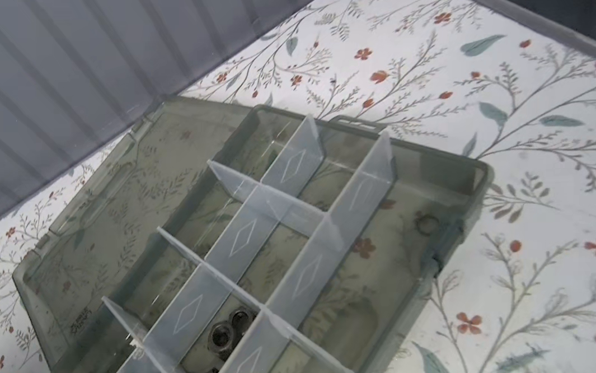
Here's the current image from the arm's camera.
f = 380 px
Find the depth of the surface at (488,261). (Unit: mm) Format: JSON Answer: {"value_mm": 288}
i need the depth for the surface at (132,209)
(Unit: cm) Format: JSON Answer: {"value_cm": 41.2}
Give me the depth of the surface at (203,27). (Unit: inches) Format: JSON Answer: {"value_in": 19.9}
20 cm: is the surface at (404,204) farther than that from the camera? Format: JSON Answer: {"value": true}
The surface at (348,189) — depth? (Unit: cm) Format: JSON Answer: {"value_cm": 27.9}
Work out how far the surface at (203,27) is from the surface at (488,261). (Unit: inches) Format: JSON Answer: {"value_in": 16.3}
